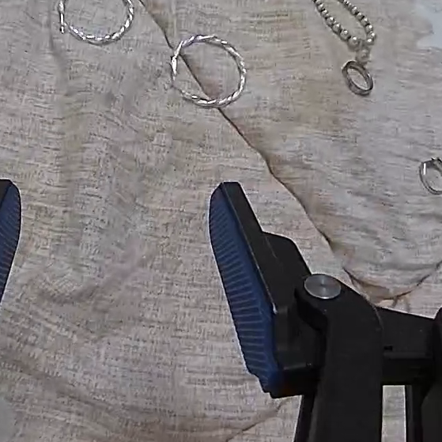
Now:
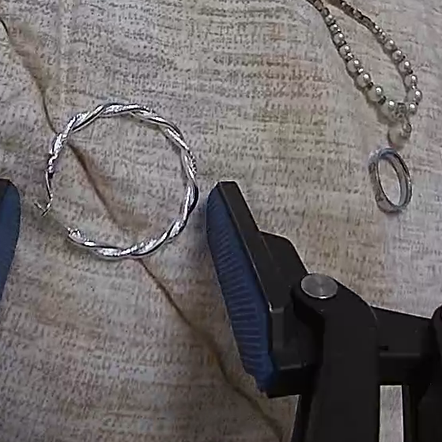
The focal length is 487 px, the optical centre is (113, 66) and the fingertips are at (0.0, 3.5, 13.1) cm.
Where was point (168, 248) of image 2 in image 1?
[234, 103]
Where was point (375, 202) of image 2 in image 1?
[347, 88]
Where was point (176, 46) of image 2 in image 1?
[229, 10]
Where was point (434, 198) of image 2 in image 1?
[390, 92]
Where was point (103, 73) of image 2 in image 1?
[194, 23]
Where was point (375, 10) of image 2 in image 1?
out of view
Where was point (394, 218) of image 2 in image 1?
[361, 97]
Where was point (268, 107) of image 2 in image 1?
[279, 36]
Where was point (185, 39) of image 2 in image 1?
[234, 7]
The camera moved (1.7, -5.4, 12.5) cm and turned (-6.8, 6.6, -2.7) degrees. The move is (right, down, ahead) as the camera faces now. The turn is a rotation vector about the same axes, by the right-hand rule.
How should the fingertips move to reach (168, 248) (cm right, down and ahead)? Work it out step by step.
Match in image 1: (234, 103)
Lens distortion: large, but it has little effect on this depth
Corrected for the turn = (234, 103) rotated by (6.8, -6.6, 2.7) degrees = (175, 49)
Shift in y = 49 - 248 = -199 px
Pixels from centre = 49 - 66 = -17 px
Depth = (focal length × move down - pixels from centre × move ahead) / shift = (487 × (-5.4) - (-17) × 12.5) / (-199) = (-2629.8 - (-212.5)) / (-199) = -2417.3 / (-199) = 12.1 cm
Right of the camera ≈ 1.5 cm
Down from the camera ≈ 4.8 cm
From the fingertips = (right, down, depth) - fingertips = (1.5, 4.8, 12.1) - (0.0, 3.5, 13.1) = (1.5, 1.3, -1.0) cm
If I closed now, would that point be between the fingertips? maybe
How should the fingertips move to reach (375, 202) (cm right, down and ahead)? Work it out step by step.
Match in image 1: (347, 88)
Lens distortion: too large to triangulate
Estimated depth ≈ 12.6 cm
Right of the camera ≈ 7.8 cm
Down from the camera ≈ 4.0 cm
From the fingertips = (right, down, depth) - fingertips = (7.8, 4.0, 12.6) - (0.0, 3.5, 13.1) = (7.8, 0.5, -0.5) cm
If I closed now, would that point be between the fingertips? no
